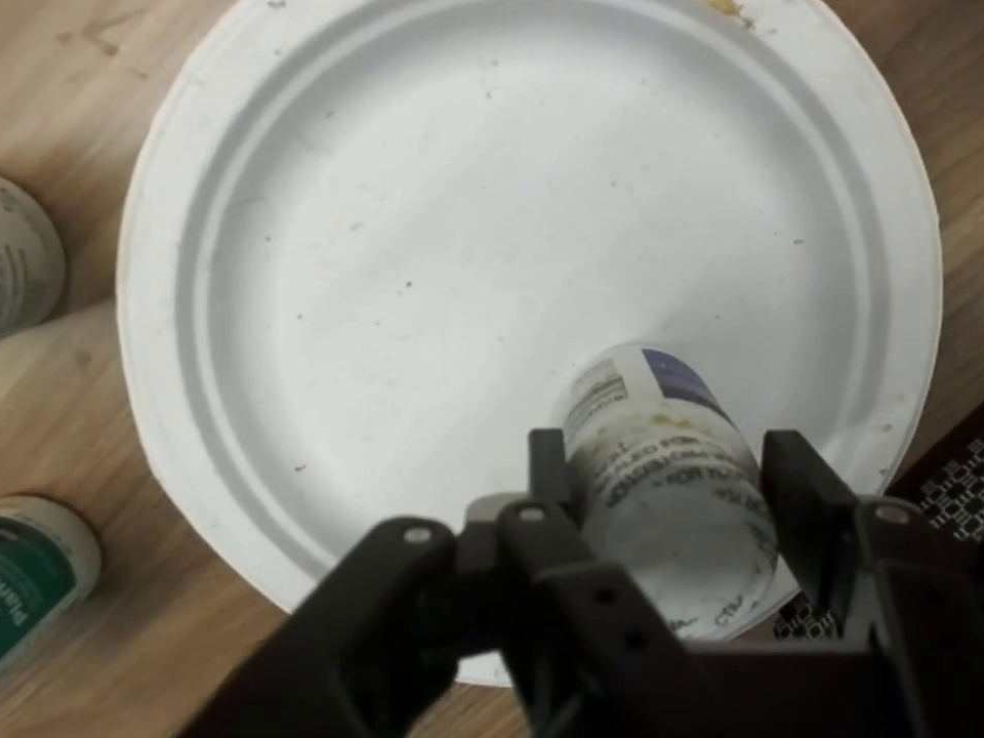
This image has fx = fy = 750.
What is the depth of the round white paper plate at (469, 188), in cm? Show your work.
True size ~ 20.9 cm
Opposite edges: (121, 334), (924, 174)
Size in the image = sqrt((924 - 121)**2 + (334 - 174)**2) = 819 px
Distance = focal length * true size / size in the image = 750 * 20.9 / 819 = 19.1 cm
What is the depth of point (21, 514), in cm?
22.5
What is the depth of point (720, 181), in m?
0.20
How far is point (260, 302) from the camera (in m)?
0.21
